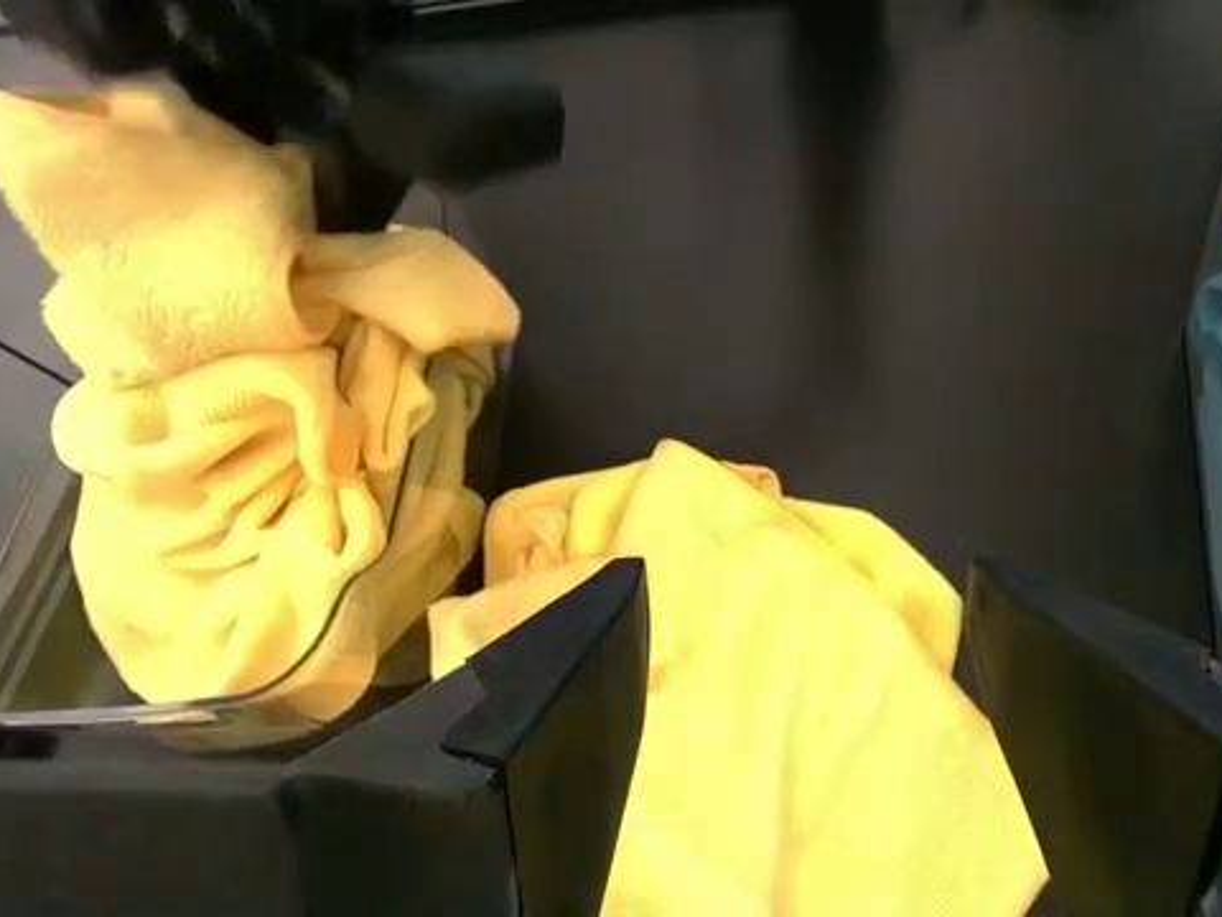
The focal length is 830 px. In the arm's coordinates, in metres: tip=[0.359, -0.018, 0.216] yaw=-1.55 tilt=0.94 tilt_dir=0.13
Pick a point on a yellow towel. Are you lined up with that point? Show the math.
Yellow towel: at (273, 536)
Spot straight below the gripper: (855, 852)
Error right in the image: about -0.194 m
Error up in the image: about 0.094 m
Image right, in the arm's axes = (cos(yaw), sin(yaw)) = (cos(-1.55), sin(-1.55)) = (0.021, -1.000)
Image up, in the arm's axes = (-sin(yaw), cos(yaw)) = (1.000, 0.021)
Move = error right * image right + error up * image up = -0.194 * (0.021, -1.000) + 0.094 * (1.000, 0.021) = (0.090, 0.196) m
New position = tip + move = (0.359, -0.018) + (0.090, 0.196) = (0.449, 0.178) m
Distance to move = sqrt(0.090^2 + 0.196^2) = 0.216 m
Lined up (within 0.02 m)? 0.216 >= 0.02, so no
